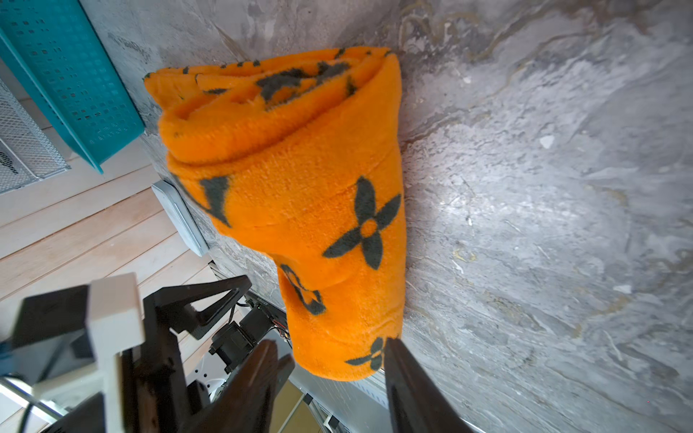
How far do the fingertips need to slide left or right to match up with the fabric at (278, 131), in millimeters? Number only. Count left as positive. 23
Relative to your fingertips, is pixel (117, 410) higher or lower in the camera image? lower
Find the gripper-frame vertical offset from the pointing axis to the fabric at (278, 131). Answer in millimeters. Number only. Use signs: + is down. -73
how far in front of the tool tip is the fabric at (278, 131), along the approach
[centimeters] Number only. 3.3
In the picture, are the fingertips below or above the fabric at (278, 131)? below
